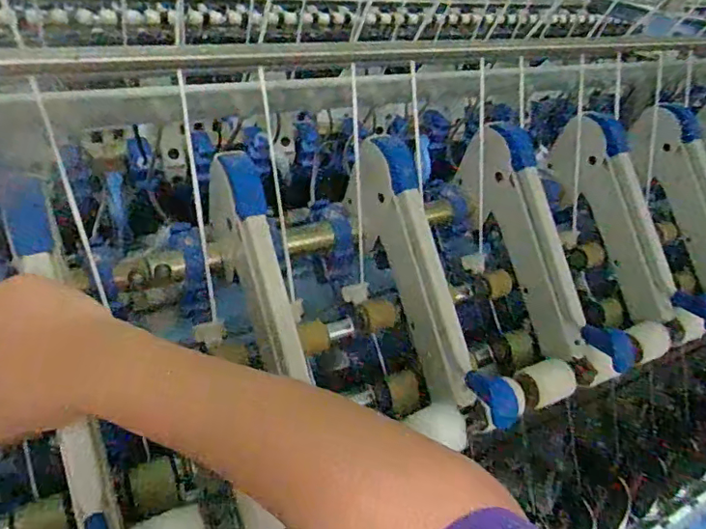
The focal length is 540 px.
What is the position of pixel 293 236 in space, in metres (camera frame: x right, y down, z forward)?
(-0.057, -0.026, 0.516)

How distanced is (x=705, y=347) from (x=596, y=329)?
1.035 ft

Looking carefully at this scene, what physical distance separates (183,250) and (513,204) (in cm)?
32.1

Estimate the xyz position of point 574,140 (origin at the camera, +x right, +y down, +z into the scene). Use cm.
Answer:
(26.2, -14.7, 62.6)

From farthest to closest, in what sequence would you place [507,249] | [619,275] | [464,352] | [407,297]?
[619,275] → [507,249] → [407,297] → [464,352]

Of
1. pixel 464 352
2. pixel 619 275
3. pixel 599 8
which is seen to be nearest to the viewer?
pixel 464 352

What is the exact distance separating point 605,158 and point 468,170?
16.1cm

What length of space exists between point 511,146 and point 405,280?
17.6cm

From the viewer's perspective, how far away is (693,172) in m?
0.696

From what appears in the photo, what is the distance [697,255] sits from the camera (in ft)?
2.242

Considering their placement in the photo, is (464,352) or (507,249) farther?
(507,249)

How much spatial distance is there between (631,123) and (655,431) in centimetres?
44.9

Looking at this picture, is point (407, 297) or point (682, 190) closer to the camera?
point (407, 297)

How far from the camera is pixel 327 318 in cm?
51.9

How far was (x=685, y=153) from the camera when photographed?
69.6 centimetres

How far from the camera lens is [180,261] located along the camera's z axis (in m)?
0.458

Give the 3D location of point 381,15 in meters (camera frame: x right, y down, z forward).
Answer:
(0.037, -0.329, 0.712)

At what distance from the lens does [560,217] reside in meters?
0.656

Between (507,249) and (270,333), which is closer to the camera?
(270,333)

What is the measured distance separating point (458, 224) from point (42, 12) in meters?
0.478

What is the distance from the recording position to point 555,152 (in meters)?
0.670

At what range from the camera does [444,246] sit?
0.612 metres

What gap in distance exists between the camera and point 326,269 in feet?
1.730
